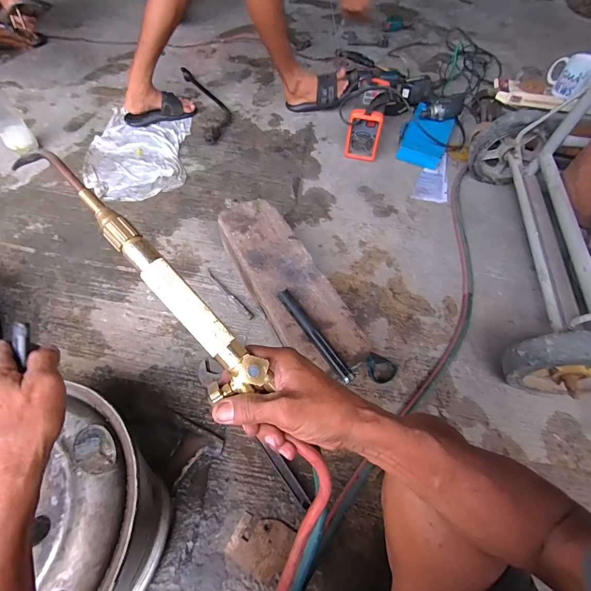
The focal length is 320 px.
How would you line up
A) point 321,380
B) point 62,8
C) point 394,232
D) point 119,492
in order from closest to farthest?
point 321,380, point 119,492, point 394,232, point 62,8

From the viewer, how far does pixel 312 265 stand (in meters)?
0.748

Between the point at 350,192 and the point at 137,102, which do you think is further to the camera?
the point at 137,102

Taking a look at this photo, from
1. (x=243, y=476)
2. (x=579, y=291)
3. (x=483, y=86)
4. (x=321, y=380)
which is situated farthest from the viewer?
(x=483, y=86)

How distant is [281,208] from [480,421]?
813mm

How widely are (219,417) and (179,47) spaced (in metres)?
1.974

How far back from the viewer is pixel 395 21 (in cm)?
184.8

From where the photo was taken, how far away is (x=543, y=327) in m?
0.842

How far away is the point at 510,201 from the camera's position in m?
1.064

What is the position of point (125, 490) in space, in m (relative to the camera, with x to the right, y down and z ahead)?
(-0.268, 0.306, 0.500)

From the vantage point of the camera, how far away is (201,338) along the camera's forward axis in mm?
291

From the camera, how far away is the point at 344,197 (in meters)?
1.086

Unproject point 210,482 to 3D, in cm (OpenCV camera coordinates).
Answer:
(-17.7, 39.0, 66.3)

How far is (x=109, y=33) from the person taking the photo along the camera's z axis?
1.659 metres

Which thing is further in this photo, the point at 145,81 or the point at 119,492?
the point at 145,81

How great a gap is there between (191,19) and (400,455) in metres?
2.371

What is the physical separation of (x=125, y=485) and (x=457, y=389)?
28.40 inches

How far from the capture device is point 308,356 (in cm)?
64.1

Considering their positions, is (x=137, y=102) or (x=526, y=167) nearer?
(x=526, y=167)

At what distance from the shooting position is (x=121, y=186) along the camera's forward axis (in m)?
1.096

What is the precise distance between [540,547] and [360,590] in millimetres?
455

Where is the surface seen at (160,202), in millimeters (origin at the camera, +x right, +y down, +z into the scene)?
(-452, -311, 1063)

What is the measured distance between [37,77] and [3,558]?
1973mm
